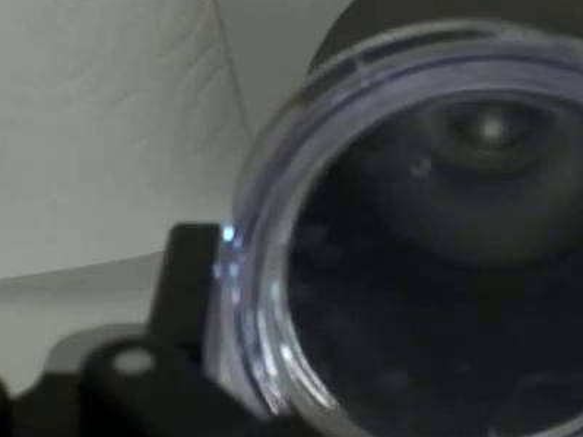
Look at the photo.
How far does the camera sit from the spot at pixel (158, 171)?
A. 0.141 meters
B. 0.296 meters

B.

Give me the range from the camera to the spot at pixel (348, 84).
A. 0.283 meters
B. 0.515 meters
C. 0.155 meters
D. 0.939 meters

C.

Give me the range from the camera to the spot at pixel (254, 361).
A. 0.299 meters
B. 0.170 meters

B.

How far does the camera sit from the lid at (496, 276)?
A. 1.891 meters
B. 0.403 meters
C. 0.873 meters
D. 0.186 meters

D.

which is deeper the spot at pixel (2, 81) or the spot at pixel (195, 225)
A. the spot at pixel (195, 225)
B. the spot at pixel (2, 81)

B.

